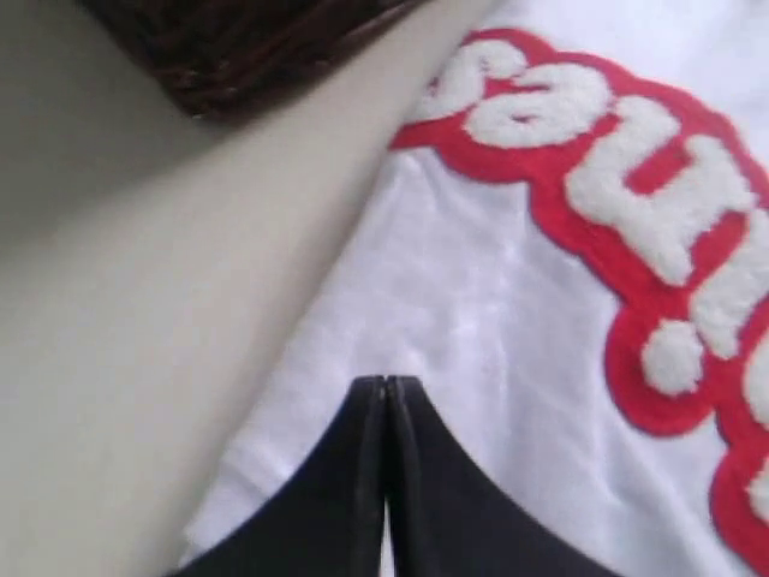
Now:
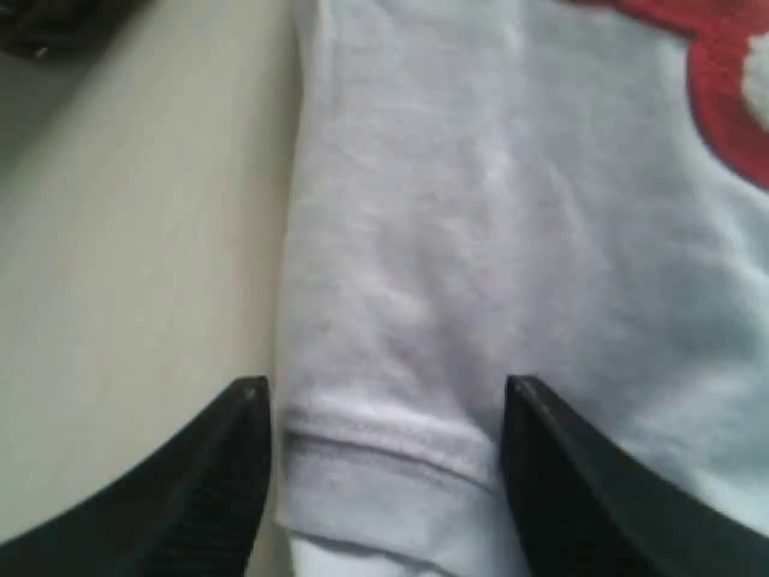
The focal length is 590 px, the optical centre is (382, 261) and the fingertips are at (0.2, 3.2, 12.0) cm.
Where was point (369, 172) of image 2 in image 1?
[374, 297]
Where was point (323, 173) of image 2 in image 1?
[344, 286]
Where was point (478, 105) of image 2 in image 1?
[467, 282]
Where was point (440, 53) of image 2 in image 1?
[457, 239]
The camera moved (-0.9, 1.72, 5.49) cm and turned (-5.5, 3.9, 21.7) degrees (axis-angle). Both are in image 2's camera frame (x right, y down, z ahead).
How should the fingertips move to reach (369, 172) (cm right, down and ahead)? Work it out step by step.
In image 1: (374, 297)
Lens distortion: small
Corrected for the turn = (374, 297) rotated by (5.5, -3.9, -21.7) degrees = (338, 250)
Shift in y = 250 - 172 = 78 px
Pixels from centre = 250 - 261 = -11 px
Depth = (focal length * move down - pixels from centre * move ahead) / shift = (590 * 1.72 - (-11) * 5.49) / 78 = (1014.8 - (-60.39)) / 78 = 1075.19 / 78 = 13.8 cm
Right of the camera = (x - centre x) * depth / focal length = (369 - 382) * 13.8 / 590 = -0.3 cm
Down from the camera = (y - centre y) * depth / focal length = (172 - 261) * 13.8 / 590 = -2.1 cm
From the fingertips = (right, down, depth) - fingertips = (-0.3, -2.1, 13.8) - (0.2, 3.2, 12.0) = (-0.5, -5.3, 1.8) cm
Between the fingers? no
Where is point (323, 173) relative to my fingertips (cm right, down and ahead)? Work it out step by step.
In image 1: (344, 286)
Lens distortion: small
Corrected for the turn = (344, 286) rotated by (5.5, -3.9, -21.7) degrees = (306, 251)
Shift in y = 251 - 173 = 78 px
Pixels from centre = 251 - 261 = -10 px
Depth = (focal length * move down - pixels from centre * move ahead) / shift = (590 * 1.72 - (-10) * 5.49) / 78 = (1014.8 - (-54.9)) / 78 = 1069.7 / 78 = 13.7 cm
Right of the camera = (x - centre x) * depth / focal length = (323 - 382) * 13.7 / 590 = -1.4 cm
Down from the camera = (y - centre y) * depth / focal length = (173 - 261) * 13.7 / 590 = -2.0 cm
From the fingertips = (right, down, depth) - fingertips = (-1.4, -2.0, 13.7) - (0.2, 3.2, 12.0) = (-1.6, -5.2, 1.7) cm
Between the fingers? no
